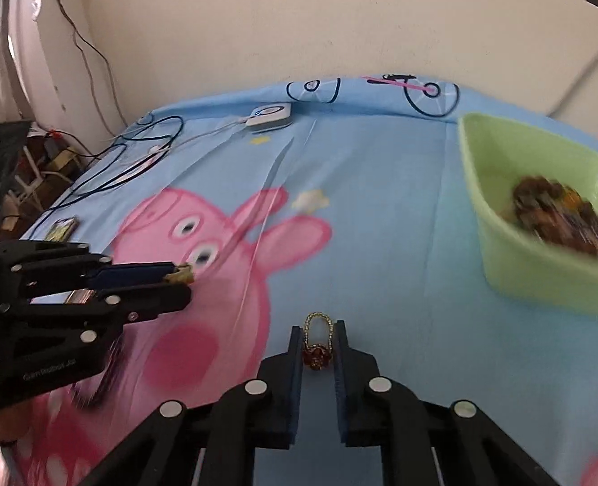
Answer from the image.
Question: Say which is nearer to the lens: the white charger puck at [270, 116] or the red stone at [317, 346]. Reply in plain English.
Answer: The red stone is in front.

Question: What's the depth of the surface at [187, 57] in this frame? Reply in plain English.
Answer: Somewhere near 0.408 metres.

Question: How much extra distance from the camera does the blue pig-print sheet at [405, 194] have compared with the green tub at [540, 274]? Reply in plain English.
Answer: Around 0.107 metres deeper.

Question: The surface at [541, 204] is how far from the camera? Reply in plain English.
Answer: About 0.140 metres.

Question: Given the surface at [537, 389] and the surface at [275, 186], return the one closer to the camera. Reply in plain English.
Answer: the surface at [537, 389]

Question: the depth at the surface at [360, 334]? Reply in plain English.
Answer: Looks like 0.124 metres.

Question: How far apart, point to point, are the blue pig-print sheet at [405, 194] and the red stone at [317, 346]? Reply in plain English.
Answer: Around 0.130 metres, point to point.

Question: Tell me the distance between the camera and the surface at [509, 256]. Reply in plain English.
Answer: About 0.093 metres.

